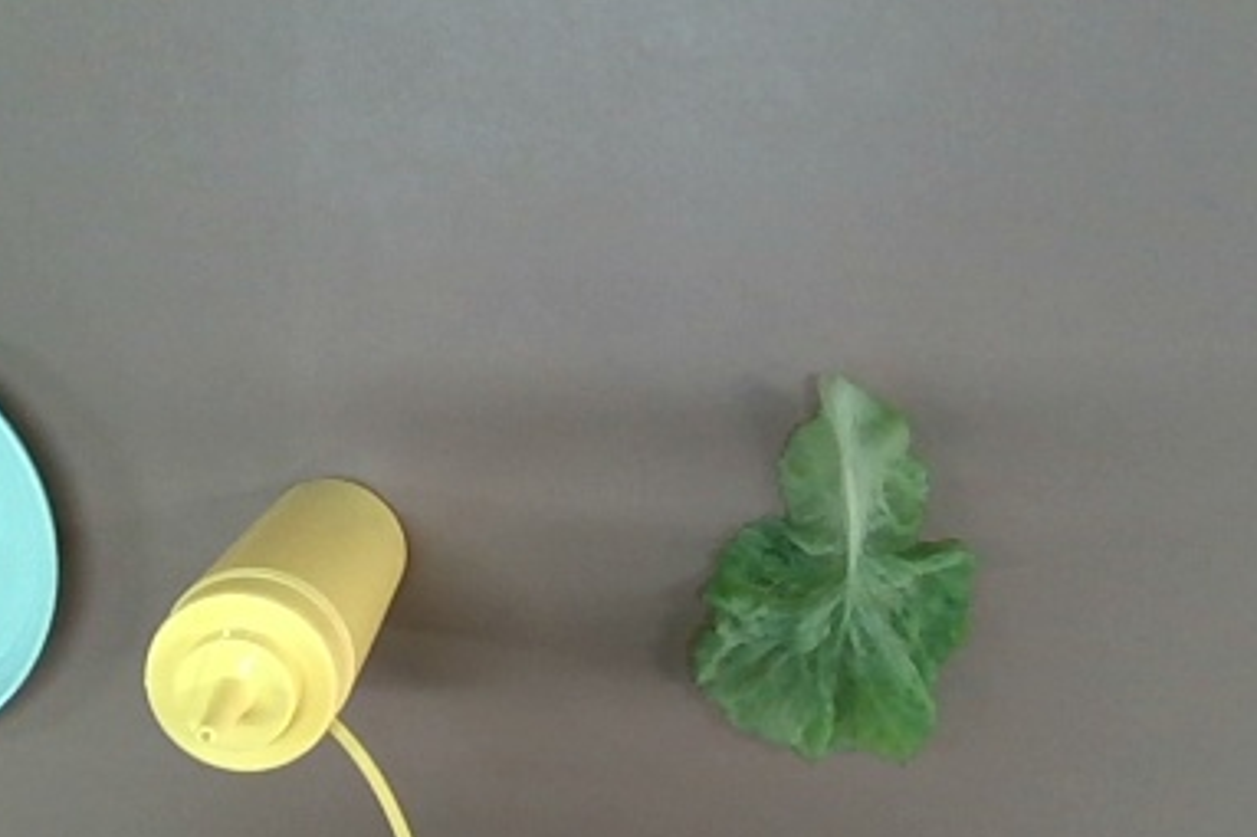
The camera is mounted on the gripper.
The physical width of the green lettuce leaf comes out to 10.8 cm.
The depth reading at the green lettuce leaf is 54.5 cm.
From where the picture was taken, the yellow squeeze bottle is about 39.4 cm away.
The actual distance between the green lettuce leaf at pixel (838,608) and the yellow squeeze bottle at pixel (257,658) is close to 25.8 cm.
